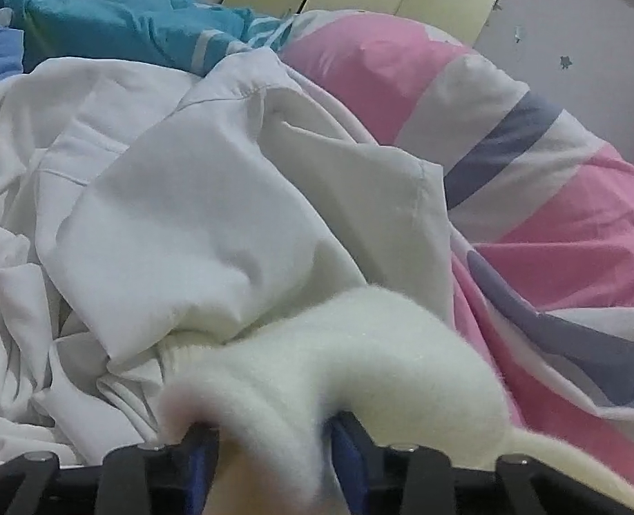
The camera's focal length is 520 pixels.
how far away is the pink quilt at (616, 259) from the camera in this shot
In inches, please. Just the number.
14.3

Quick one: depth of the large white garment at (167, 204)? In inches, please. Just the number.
9.4

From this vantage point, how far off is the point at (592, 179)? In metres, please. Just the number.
0.388

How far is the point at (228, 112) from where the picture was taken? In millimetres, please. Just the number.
272

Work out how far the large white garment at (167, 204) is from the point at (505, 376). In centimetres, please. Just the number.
26.5

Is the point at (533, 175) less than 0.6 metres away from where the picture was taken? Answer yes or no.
Yes

